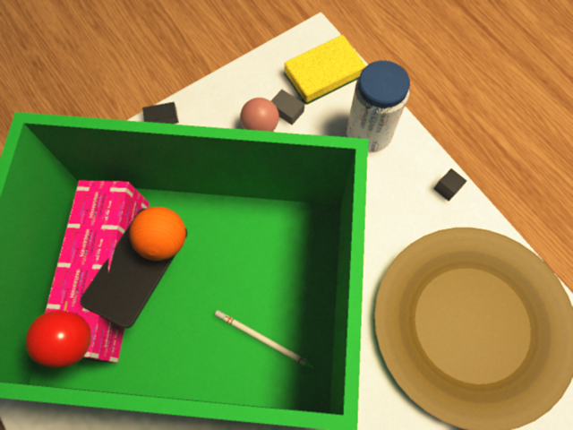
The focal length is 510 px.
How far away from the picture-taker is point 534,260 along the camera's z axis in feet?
2.207

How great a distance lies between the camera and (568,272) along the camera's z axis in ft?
4.286

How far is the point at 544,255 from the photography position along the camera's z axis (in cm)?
132.3

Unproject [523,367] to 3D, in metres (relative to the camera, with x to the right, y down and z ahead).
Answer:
(0.295, 0.190, 0.635)

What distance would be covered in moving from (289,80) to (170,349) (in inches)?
17.02

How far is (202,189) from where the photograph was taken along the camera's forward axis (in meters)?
0.707

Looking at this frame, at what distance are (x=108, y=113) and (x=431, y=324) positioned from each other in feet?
3.831

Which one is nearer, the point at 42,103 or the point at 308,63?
the point at 308,63

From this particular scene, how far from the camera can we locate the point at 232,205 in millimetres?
715

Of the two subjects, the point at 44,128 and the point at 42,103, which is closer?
the point at 44,128

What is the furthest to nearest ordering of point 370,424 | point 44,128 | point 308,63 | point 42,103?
point 42,103
point 308,63
point 370,424
point 44,128

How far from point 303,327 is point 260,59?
42.4 cm

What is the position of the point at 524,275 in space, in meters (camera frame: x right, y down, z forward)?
(0.313, 0.080, 0.670)

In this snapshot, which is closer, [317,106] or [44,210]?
[44,210]

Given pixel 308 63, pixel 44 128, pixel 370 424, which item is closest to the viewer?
pixel 44 128

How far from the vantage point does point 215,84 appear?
790 millimetres

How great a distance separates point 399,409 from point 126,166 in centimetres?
45.9

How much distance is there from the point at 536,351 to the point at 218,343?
401 millimetres

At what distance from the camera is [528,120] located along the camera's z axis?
57.68 inches

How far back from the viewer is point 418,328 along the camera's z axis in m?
0.653

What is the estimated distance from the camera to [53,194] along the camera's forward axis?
2.142 feet

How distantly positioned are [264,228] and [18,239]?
0.302 m

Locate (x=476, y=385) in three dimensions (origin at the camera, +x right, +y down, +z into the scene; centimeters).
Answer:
(23.5, 21.1, 62.8)
